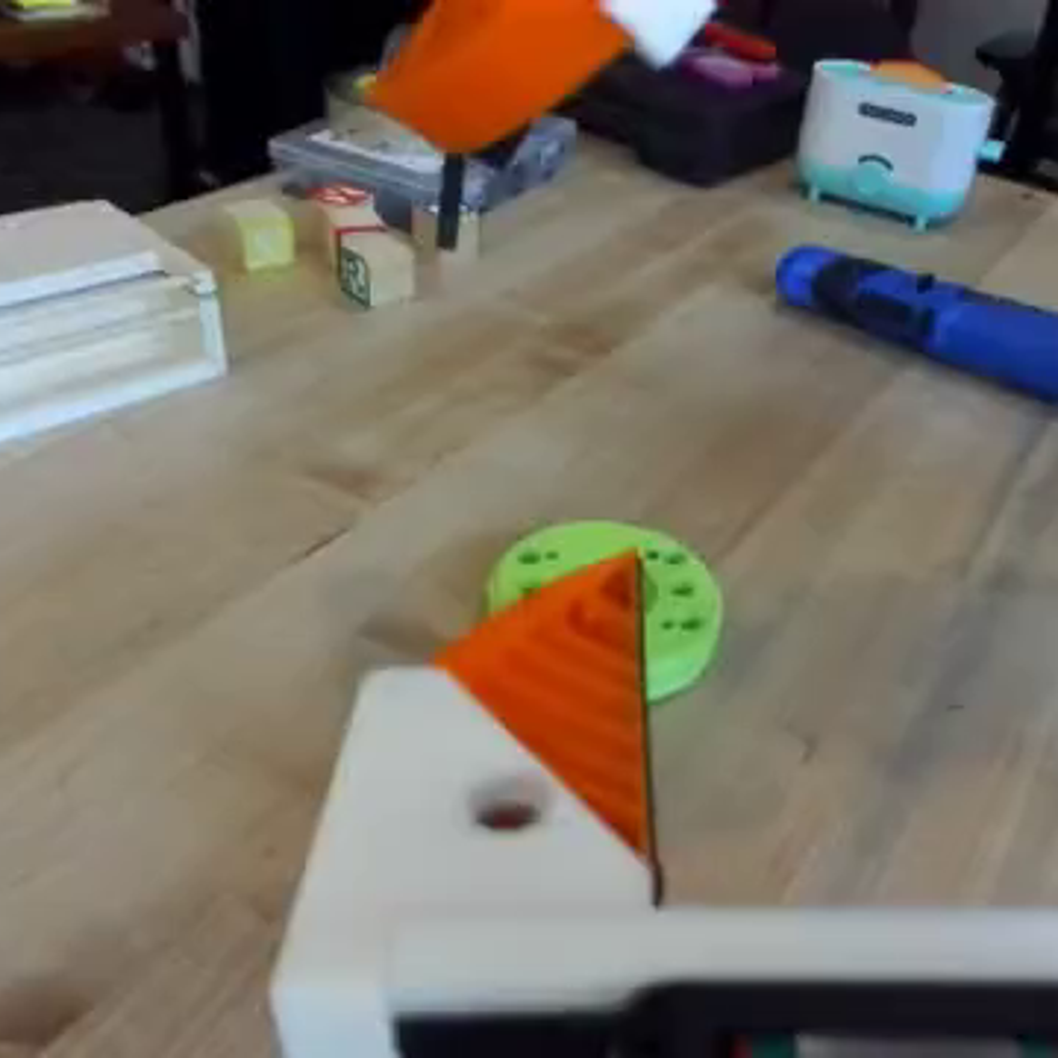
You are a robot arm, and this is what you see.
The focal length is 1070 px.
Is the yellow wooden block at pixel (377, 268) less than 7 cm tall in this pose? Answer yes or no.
Yes.
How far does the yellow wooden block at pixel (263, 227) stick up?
About 2.9 cm.
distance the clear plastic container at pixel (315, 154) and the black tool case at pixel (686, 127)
About 27.1 cm.
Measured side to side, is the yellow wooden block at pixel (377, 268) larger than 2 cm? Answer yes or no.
Yes.
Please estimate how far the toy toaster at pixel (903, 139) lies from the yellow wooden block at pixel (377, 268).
About 40.3 cm.
